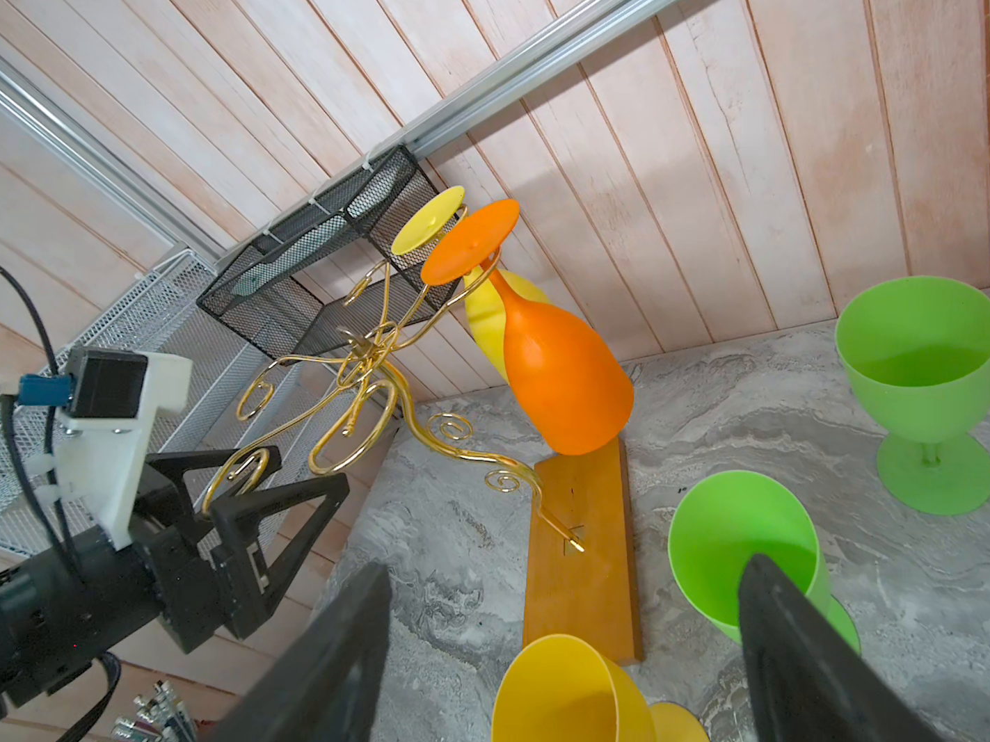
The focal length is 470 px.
The gripper needs to line up with the yellow disc seen at [430, 219]; what side-to-side move does that take, in cm? Answer in a sentence.
=> To be in line with the yellow disc seen at [430, 219], the fingertips should slide 11.0 cm to the left.
Estimate how much forward motion is left before the fingertips draw level with the yellow disc seen at [430, 219]. [cm] Answer in a sentence.
=> To be level with the yellow disc seen at [430, 219], the gripper must still advance 31.8 cm.
